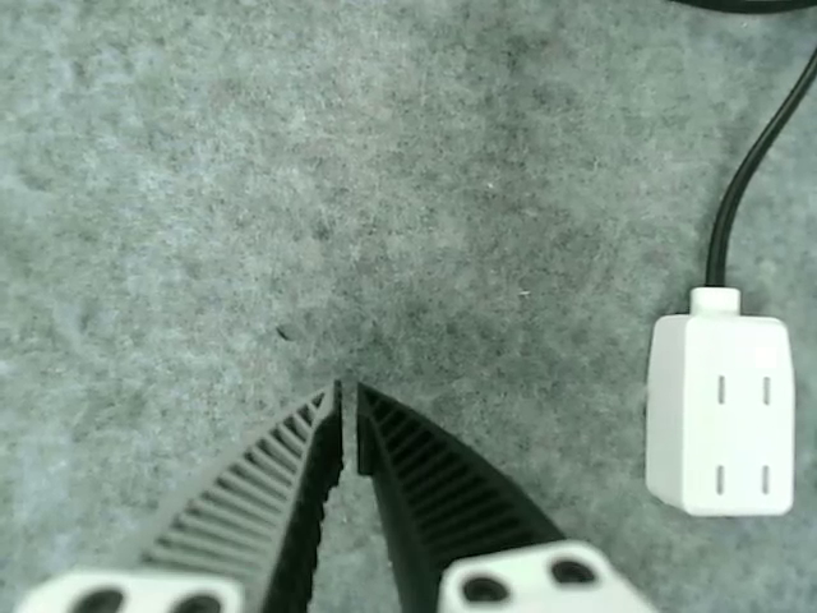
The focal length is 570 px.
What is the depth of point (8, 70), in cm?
13.5
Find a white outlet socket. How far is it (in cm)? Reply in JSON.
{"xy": [718, 416], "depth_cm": 14.0}
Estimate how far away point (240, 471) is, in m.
0.098
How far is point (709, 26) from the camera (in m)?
0.163
